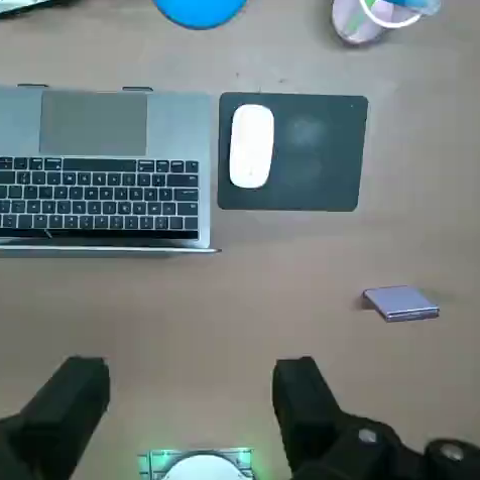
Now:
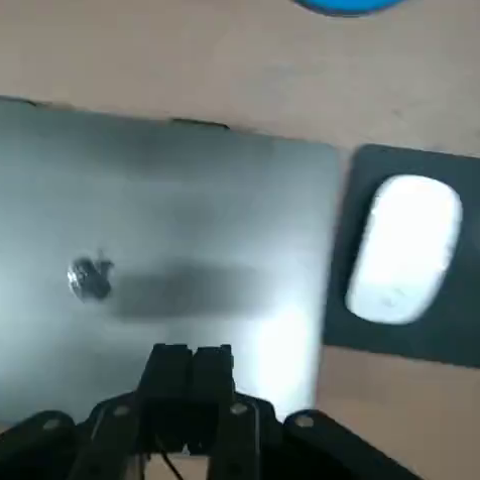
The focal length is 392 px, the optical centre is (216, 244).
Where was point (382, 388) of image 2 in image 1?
[261, 231]
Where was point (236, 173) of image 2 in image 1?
[159, 111]
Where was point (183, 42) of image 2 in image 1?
[124, 49]
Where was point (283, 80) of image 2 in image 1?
[178, 63]
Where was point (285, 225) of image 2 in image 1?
[186, 133]
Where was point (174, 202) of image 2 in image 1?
[129, 128]
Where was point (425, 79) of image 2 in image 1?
[247, 56]
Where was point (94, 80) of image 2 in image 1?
[79, 73]
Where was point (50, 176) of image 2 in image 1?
[63, 122]
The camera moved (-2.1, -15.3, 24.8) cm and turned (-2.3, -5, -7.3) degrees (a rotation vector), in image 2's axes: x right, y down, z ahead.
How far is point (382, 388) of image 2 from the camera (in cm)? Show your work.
In image 1: (261, 231)
Lens distortion: small
With the camera's turn undone = (261, 231) rotated by (2.3, 5, 7.3) degrees = (298, 223)
Shift in y = 223 - 388 = -165 px
Pixels from centre = 223 - 244 = -21 px
Depth = (focal length * move down - pixels from centre * move ahead) / shift = (392 * (-15.3) - (-21) * 24.8) / (-165) = (-5997.6 - (-520.8)) / (-165) = -5476.8 / (-165) = 33.2 cm
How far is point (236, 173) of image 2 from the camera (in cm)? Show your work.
In image 1: (159, 111)
Lens distortion: small
With the camera's turn undone = (159, 111) rotated by (2.3, 5, 7.3) degrees = (211, 90)
Shift in y = 90 - 173 = -83 px
Pixels from centre = 90 - 244 = -154 px
Depth = (focal length * move down - pixels from centre * move ahead) / shift = (392 * (-15.3) - (-154) * 24.8) / (-83) = (-5997.6 - (-3819.2)) / (-83) = -2178.4 / (-83) = 26.2 cm
